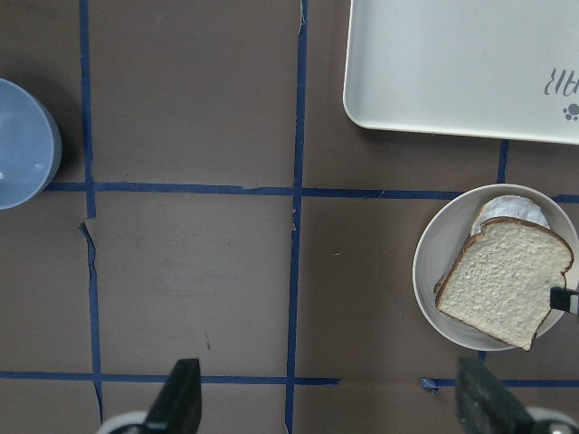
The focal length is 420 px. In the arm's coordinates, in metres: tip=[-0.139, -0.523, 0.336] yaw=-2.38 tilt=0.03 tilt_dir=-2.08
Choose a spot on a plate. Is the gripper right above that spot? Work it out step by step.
Plate: pixel (433, 272)
Going straight down, the gripper lands at: (295, 237)
Error right in the image ≈ 0.164 m
Error up in the image ≈ -0.046 m
Image right, in the arm's axes = (cos(yaw), sin(yaw)) = (cos(-2.38), sin(-2.38)) = (-0.724, -0.690)
Image up, in the arm's axes = (-sin(yaw), cos(yaw)) = (0.690, -0.724)
Move = error right × image right + error up × image up = 0.164 × (-0.724, -0.690) + (-0.046) × (0.690, -0.724) = (-0.150, -0.080) m
Target = tip + move = (-0.139, -0.523) + (-0.150, -0.080) = (-0.289, -0.603) m
Distance to move = √((-0.150)² + (-0.080)²) = 0.170 m
Lined up (within 0.02 m)? 0.170 ≥ 0.02, so no
